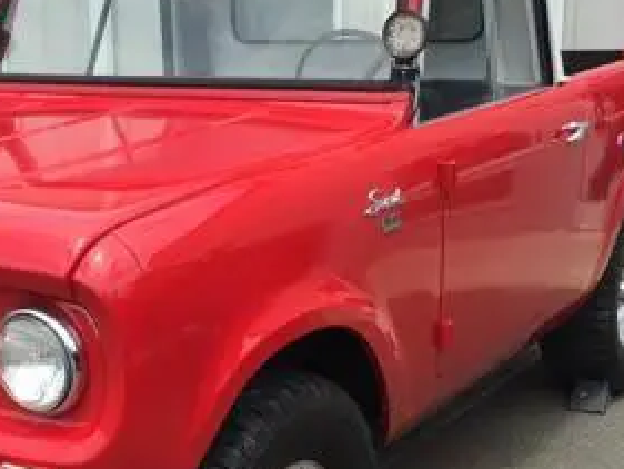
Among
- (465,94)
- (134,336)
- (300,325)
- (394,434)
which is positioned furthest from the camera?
(465,94)

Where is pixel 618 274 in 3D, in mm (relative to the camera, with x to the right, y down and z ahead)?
(1175, 159, 4979)

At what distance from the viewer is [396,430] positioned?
10.8ft

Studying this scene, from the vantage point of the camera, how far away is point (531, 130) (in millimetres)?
3956

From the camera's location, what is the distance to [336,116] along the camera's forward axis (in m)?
3.47

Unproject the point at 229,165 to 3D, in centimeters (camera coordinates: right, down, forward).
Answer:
(-19, -15, 287)

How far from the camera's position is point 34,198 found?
255 centimetres

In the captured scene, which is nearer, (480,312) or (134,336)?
(134,336)

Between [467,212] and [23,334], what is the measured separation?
1.54 metres

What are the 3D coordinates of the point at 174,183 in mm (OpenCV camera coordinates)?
(-291, -108, 2668)

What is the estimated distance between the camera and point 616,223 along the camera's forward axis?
4.81 m

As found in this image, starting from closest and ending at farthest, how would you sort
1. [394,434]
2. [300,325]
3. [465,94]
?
[300,325], [394,434], [465,94]

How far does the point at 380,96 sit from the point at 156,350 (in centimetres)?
137

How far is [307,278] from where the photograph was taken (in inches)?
111

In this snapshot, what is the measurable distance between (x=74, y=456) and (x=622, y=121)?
3037 millimetres

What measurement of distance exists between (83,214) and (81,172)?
0.43 metres

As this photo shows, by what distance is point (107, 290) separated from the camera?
2.27 m

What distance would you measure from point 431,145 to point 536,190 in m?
0.73

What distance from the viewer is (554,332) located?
5.01 meters

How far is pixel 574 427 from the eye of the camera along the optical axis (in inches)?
191

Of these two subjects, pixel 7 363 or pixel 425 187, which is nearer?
pixel 7 363

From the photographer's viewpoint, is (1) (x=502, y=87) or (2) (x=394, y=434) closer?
(2) (x=394, y=434)

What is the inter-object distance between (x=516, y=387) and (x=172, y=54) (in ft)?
7.59
